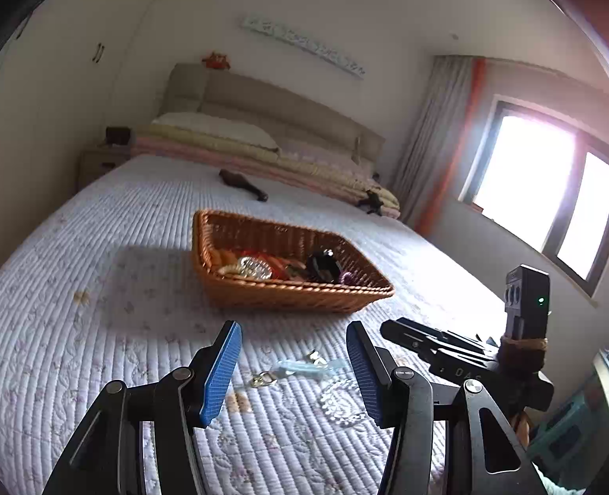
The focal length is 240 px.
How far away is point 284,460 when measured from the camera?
5.36 inches

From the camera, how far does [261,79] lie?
1566 mm

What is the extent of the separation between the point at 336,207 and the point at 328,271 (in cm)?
80.6

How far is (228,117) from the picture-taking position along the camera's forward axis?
1497 millimetres

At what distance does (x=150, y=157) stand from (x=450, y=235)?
7.351 feet

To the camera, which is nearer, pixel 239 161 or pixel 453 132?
pixel 239 161

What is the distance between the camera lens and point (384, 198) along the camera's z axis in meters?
1.602

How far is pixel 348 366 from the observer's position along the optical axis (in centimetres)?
26.3

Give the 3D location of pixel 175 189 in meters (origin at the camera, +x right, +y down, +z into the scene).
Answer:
(-0.351, -0.165, 0.592)

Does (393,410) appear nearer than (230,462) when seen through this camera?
Yes

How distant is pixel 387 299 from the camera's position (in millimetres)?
457

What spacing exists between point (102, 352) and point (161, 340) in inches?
2.53

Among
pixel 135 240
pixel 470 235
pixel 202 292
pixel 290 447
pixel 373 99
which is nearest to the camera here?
pixel 290 447

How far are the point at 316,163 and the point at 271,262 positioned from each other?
1.117m

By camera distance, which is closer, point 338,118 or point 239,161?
point 239,161

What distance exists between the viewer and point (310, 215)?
0.826 metres

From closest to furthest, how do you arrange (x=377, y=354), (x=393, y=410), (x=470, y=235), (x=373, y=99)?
(x=393, y=410) < (x=377, y=354) < (x=470, y=235) < (x=373, y=99)

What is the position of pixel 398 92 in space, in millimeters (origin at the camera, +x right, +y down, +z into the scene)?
(957, -1585, 1972)

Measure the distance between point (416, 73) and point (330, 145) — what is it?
1.440m

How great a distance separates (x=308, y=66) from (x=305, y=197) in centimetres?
136.4

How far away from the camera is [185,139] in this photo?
1.003m

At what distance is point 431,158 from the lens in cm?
203.1

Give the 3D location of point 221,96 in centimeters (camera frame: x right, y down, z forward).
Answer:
(-57.0, -108.4, 141.3)
